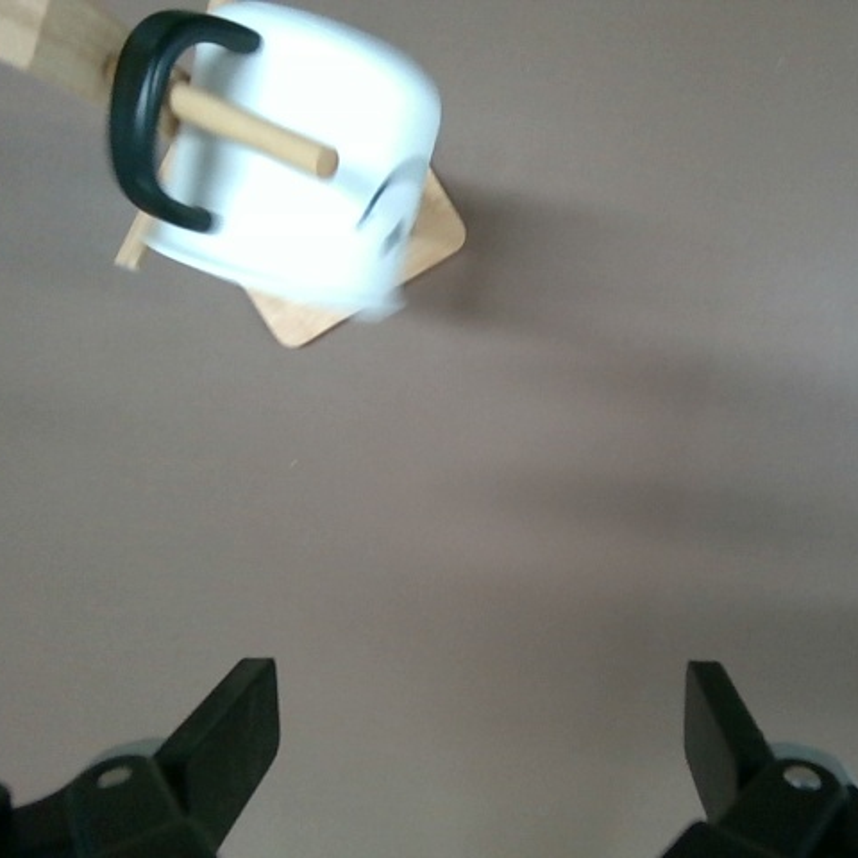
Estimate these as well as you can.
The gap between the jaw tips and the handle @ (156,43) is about 20.4 cm.
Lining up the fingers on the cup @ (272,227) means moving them 7.4 cm to the left and 12.6 cm up.
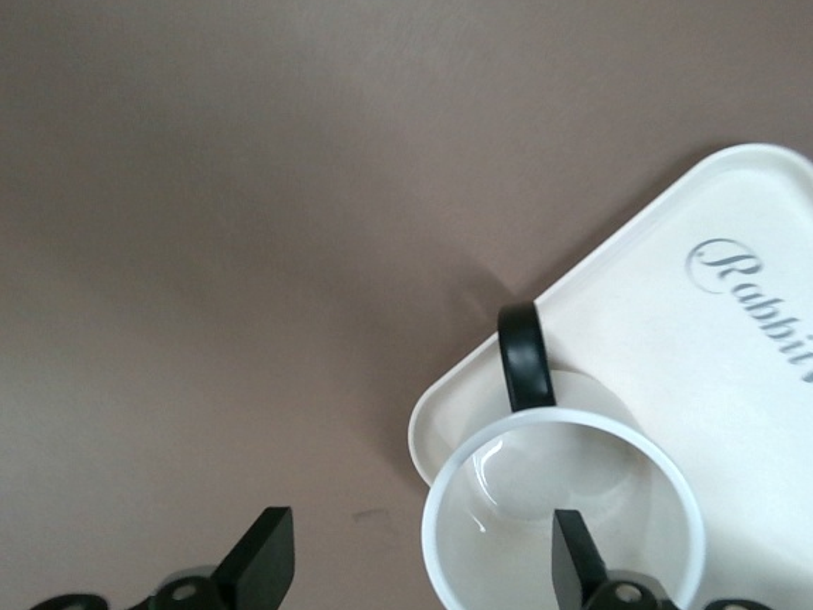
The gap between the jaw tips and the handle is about 7.1 cm.
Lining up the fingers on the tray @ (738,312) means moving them 13.7 cm to the right and 6.7 cm up.
